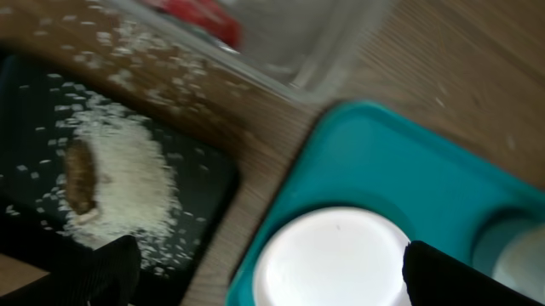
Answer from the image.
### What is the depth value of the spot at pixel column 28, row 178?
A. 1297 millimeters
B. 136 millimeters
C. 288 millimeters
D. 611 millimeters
C

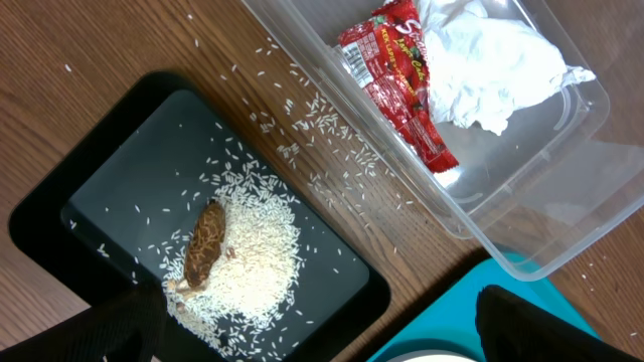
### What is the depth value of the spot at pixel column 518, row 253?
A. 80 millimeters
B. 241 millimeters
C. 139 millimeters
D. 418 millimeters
B

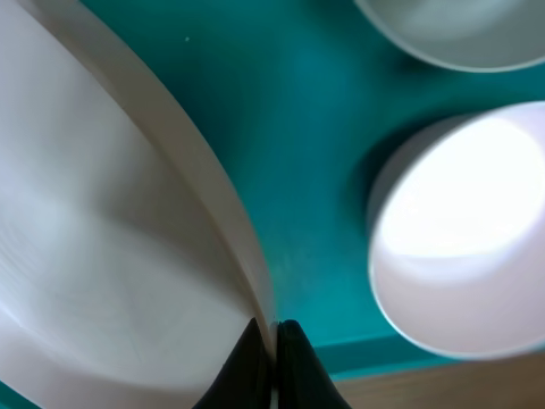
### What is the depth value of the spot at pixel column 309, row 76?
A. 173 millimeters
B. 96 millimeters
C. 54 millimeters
A

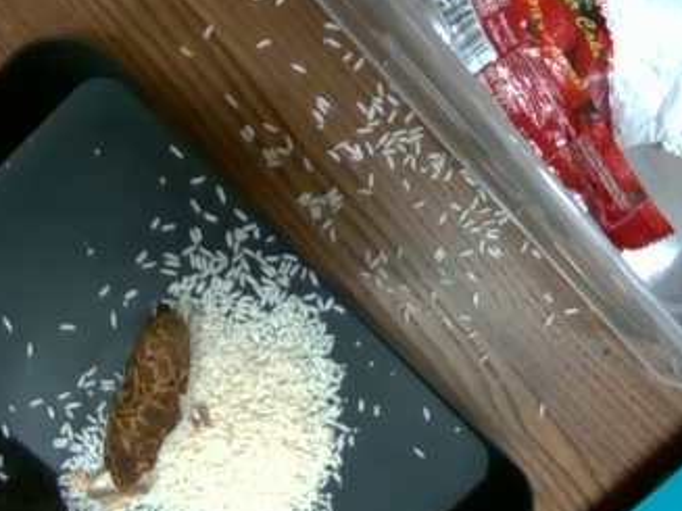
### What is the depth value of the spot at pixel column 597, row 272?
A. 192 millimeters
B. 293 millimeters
B

